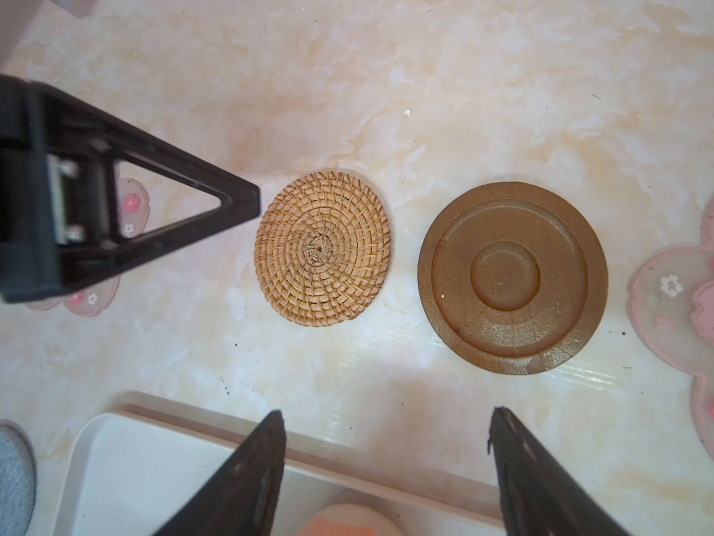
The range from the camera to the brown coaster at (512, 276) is 7.3 in.
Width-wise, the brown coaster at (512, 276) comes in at 4.2 in.
